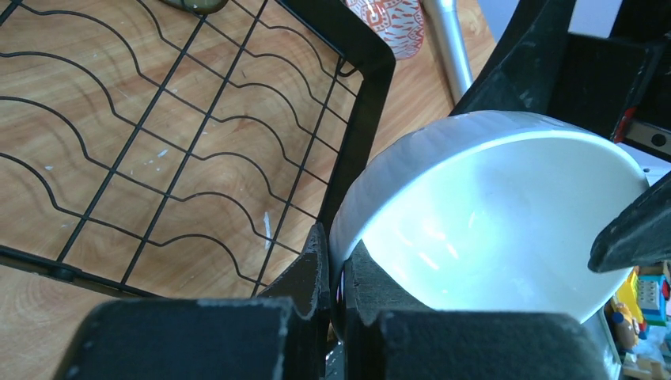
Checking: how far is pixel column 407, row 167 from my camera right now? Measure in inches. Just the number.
3.9
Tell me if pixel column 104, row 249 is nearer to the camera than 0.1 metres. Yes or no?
No.
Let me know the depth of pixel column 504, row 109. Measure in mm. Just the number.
181
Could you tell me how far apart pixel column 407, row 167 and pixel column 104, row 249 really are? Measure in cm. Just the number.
23.6
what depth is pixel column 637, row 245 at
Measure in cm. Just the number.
10.6
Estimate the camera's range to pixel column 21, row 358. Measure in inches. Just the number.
8.1
